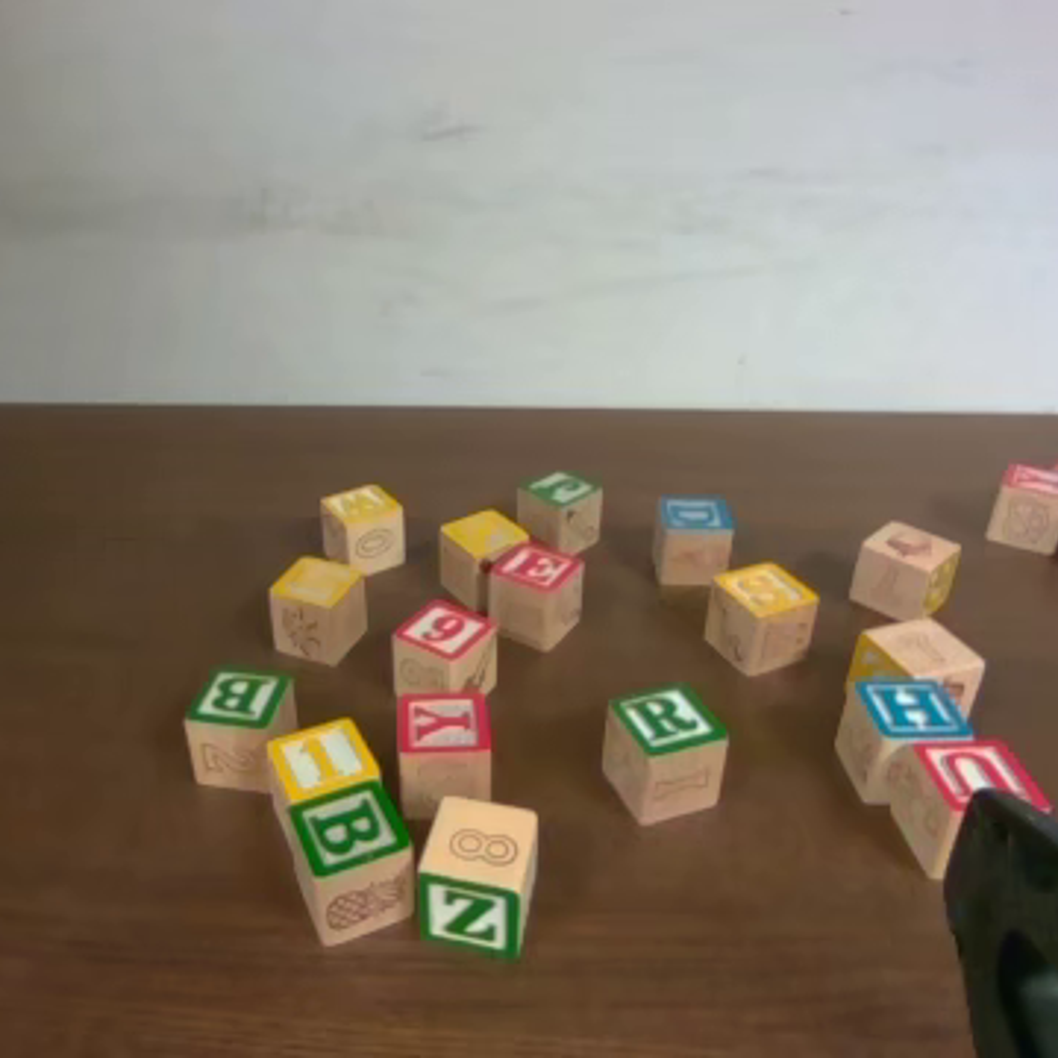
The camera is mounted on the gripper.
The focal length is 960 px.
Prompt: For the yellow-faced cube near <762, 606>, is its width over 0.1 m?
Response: no

